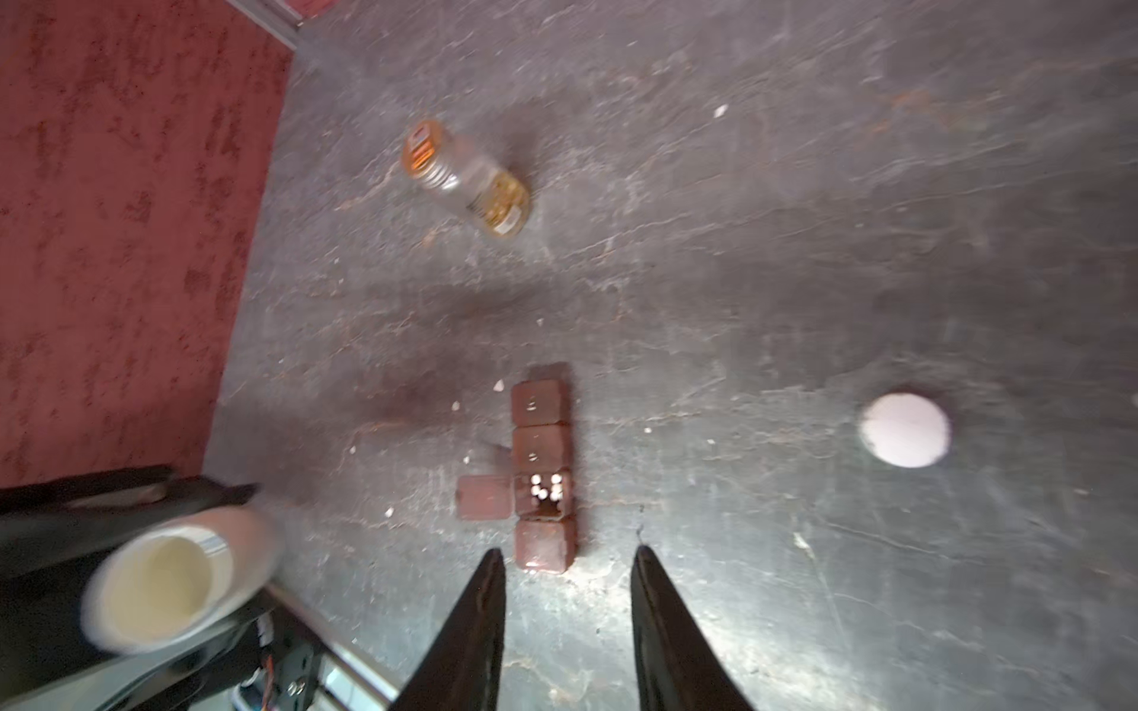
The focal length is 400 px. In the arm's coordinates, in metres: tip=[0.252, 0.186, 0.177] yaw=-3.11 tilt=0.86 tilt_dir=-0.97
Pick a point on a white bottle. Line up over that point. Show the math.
White bottle: pixel (195, 566)
Where the gripper would land: (709, 495)
Gap right in the image ≈ -0.090 m
Gap up in the image ≈ -0.001 m
Image right, in the arm's axes = (cos(yaw), sin(yaw)) = (cos(-3.11), sin(-3.11)) = (-1.000, -0.032)
Image up, in the arm's axes = (-sin(yaw), cos(yaw)) = (0.032, -1.000)
Move = gap right × image right + gap up × image up = -0.090 × (-1.000, -0.032) + (-0.001) × (0.032, -1.000) = (0.090, 0.004) m
Goal = tip + move = (0.252, 0.186) + (0.090, 0.004) = (0.342, 0.190) m
Distance to move = √(0.090² + 0.004²) = 0.090 m
Already lined up (within 0.02 m)? 0.090 ≥ 0.02, so no
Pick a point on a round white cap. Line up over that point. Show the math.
Round white cap: pixel (907, 431)
Where the gripper would land: (709, 495)
Gap right in the image ≈ 0.093 m
Gap up in the image ≈ 0.032 m
Image right, in the arm's axes = (cos(yaw), sin(yaw)) = (cos(-3.11), sin(-3.11)) = (-1.000, -0.032)
Image up, in the arm's axes = (-sin(yaw), cos(yaw)) = (0.032, -1.000)
Move = gap right × image right + gap up × image up = 0.093 × (-1.000, -0.032) + 0.032 × (0.032, -1.000) = (-0.092, -0.035) m
Goal = tip + move = (0.252, 0.186) + (-0.092, -0.035) = (0.160, 0.151) m
Distance to move = √((-0.092)² + (-0.035)²) = 0.098 m
Already lined up (within 0.02 m)? 0.098 ≥ 0.02, so no
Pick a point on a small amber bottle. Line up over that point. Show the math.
Small amber bottle: pixel (448, 164)
Where the gripper would land: (709, 495)
Gap right in the image ≈ -0.130 m
Gap up in the image ≈ 0.197 m
Image right, in the arm's axes = (cos(yaw), sin(yaw)) = (cos(-3.11), sin(-3.11)) = (-1.000, -0.032)
Image up, in the arm's axes = (-sin(yaw), cos(yaw)) = (0.032, -1.000)
Move = gap right × image right + gap up × image up = -0.130 × (-1.000, -0.032) + 0.197 × (0.032, -1.000) = (0.136, -0.193) m
Goal = tip + move = (0.252, 0.186) + (0.136, -0.193) = (0.388, -0.007) m
Distance to move = √(0.136² + (-0.193)²) = 0.236 m
Already lined up (within 0.02 m)? 0.236 ≥ 0.02, so no
